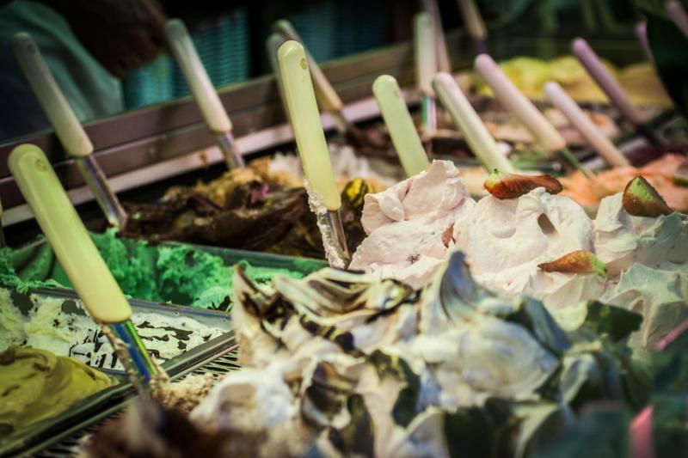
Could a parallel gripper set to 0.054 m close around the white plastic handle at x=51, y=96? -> Yes.
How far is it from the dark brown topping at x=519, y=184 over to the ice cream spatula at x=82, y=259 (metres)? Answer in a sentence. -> The dark brown topping at x=519, y=184 and the ice cream spatula at x=82, y=259 are 0.315 m apart.
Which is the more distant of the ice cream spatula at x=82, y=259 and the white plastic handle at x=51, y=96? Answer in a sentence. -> Of the ice cream spatula at x=82, y=259 and the white plastic handle at x=51, y=96, the more distant from the viewpoint is the white plastic handle.
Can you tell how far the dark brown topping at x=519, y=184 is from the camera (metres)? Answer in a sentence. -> From where the picture was taken, the dark brown topping at x=519, y=184 is about 0.904 m away.
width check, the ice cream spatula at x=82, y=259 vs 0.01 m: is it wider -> Yes.
